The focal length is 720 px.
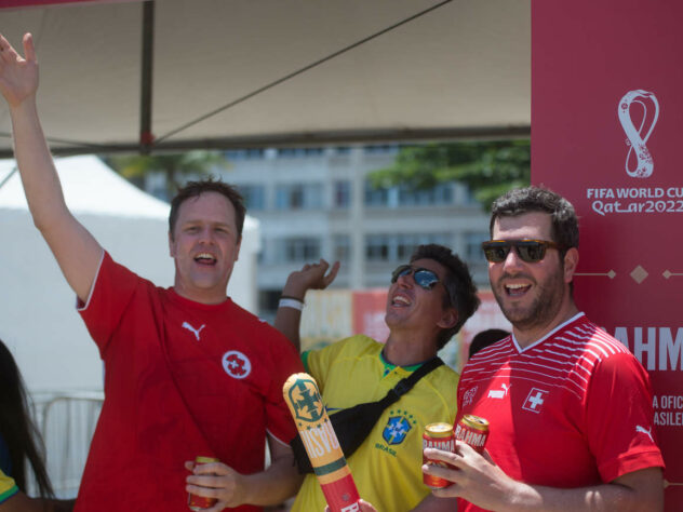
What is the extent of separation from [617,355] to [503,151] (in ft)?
63.6

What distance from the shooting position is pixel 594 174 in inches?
101

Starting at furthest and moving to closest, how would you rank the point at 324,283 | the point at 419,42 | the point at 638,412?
the point at 419,42 → the point at 324,283 → the point at 638,412

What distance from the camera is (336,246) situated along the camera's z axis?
38.7 metres

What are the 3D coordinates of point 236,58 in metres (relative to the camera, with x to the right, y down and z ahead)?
(-0.73, -1.36, 4.97)

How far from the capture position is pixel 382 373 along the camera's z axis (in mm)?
2865

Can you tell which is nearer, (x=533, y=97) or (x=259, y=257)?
(x=533, y=97)

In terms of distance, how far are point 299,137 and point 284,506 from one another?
3119mm

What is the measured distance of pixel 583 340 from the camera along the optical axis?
2158 mm

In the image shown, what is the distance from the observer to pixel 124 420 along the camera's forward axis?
251 centimetres

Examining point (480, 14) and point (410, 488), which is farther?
point (480, 14)

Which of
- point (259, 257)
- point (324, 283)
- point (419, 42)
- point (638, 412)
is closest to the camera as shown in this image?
point (638, 412)

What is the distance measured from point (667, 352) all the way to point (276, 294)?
38330mm

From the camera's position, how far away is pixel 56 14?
4073 mm

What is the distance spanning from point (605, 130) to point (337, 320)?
11.5 m

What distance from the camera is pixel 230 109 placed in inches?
230

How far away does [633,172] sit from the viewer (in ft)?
8.34

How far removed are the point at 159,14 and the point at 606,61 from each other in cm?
281

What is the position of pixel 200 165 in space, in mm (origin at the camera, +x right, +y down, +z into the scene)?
(-6065, -3881, 30919)

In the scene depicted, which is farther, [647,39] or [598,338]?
[647,39]

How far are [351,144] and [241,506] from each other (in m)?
4.27

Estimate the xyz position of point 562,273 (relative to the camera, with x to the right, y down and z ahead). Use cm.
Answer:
(69, 6, 226)

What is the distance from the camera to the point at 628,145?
100 inches
